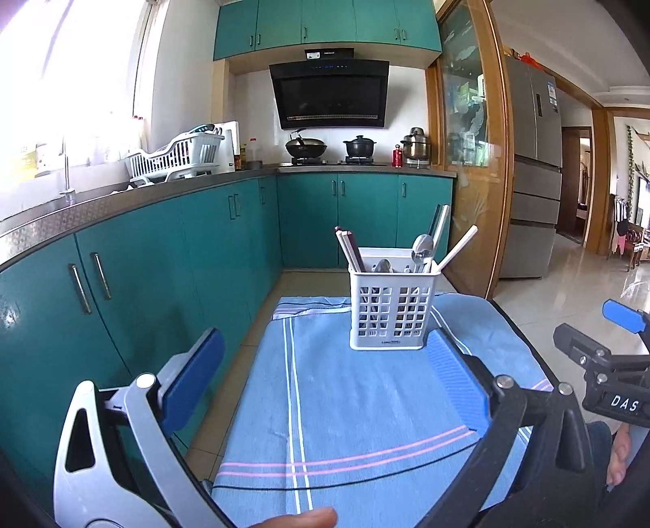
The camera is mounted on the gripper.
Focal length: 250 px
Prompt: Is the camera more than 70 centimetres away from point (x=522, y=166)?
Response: Yep.

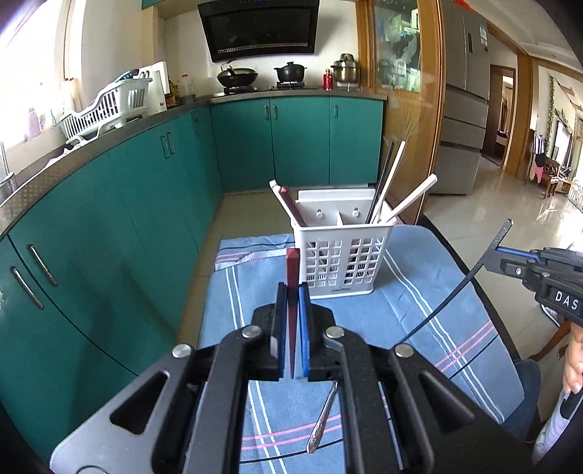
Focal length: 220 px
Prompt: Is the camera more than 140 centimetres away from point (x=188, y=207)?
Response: Nope.

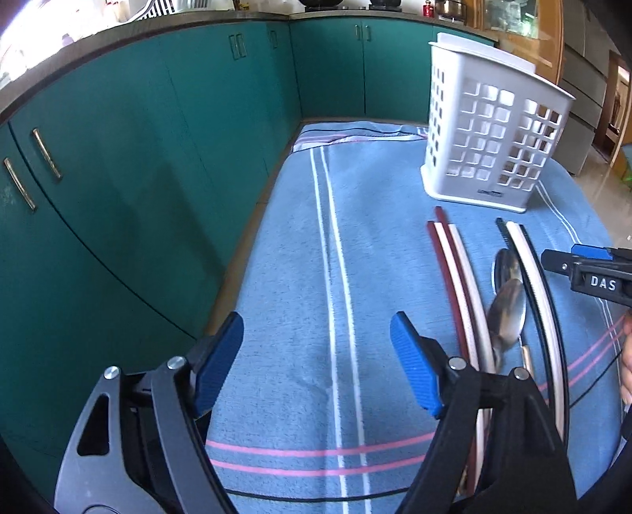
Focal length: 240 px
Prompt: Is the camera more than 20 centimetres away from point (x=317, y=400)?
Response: Nope.

